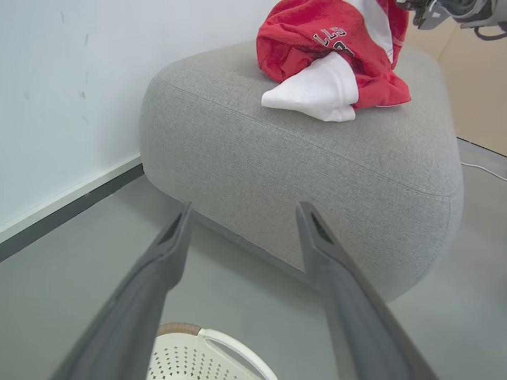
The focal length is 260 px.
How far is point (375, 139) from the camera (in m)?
0.355
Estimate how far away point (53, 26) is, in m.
0.380
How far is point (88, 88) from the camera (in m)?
0.481
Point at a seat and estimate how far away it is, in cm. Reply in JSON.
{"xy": [306, 174], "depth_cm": 36.2}
